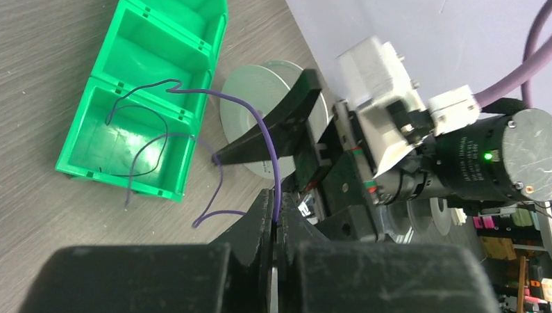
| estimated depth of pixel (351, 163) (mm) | 189 |
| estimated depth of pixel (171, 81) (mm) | 516 |
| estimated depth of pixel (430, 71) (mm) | 704 |
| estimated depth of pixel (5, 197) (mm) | 362 |
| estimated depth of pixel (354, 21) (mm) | 720 |
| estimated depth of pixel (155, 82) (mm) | 501 |
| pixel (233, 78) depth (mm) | 513 |
